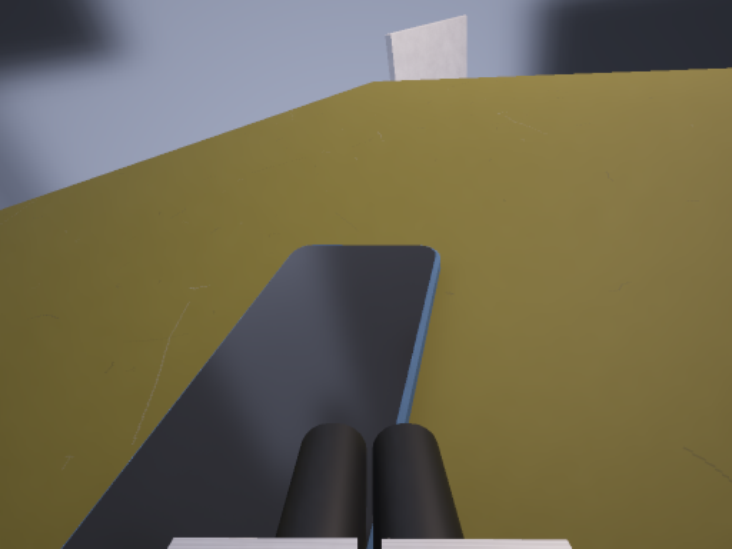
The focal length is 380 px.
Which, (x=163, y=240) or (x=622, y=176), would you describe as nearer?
(x=622, y=176)

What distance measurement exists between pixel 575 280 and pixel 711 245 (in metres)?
0.063

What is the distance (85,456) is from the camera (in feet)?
0.411

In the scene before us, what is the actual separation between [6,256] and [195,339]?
0.221 metres

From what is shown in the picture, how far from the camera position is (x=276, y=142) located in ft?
1.424

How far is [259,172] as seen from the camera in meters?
0.351

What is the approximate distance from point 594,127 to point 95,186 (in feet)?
1.552

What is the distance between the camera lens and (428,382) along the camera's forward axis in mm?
128

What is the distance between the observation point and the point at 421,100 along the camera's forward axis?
1.628 feet

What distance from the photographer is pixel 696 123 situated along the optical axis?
0.925 feet

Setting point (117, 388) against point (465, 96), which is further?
point (465, 96)

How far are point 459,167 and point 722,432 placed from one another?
0.720ft

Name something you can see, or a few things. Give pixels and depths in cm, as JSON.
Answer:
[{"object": "phone", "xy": [272, 392], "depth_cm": 12.4}]

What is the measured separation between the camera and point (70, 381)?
0.157m

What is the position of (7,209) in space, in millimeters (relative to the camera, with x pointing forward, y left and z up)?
(379, 353, 64)

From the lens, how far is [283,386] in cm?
12.6

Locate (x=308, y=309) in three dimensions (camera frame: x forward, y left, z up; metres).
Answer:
(0.158, 0.024, -0.014)
